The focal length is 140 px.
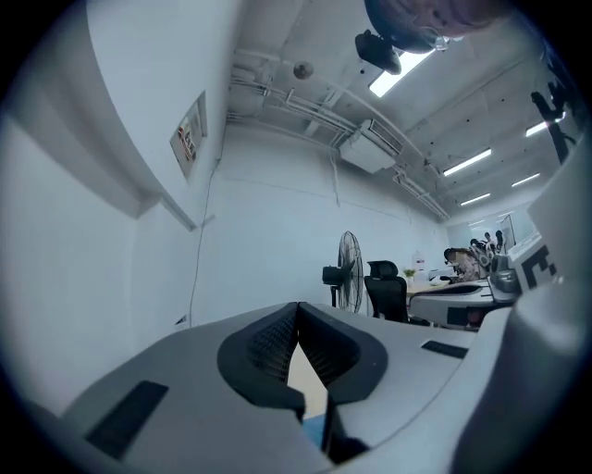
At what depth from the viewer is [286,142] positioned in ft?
6.581

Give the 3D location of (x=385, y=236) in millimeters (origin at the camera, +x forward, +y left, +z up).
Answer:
(2488, -1781, -58)

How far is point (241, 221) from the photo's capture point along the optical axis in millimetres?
1516

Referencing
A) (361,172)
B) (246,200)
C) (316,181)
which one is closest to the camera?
(246,200)

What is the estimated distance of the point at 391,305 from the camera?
107.4 centimetres

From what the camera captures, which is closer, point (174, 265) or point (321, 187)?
point (174, 265)

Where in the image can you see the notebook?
[314,430]

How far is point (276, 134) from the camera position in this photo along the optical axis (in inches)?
77.04

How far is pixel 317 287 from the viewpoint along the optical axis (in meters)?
1.707

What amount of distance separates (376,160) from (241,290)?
9.568ft

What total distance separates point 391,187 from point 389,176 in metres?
0.330

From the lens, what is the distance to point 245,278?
1403mm

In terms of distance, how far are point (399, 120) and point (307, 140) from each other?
1.748 m

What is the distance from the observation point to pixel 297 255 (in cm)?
169.4

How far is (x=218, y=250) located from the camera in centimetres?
135.1

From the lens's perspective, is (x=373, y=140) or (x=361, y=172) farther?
(x=361, y=172)

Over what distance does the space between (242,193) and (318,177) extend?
3.958 feet

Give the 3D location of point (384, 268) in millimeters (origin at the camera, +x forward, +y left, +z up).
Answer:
(1176, -845, -327)
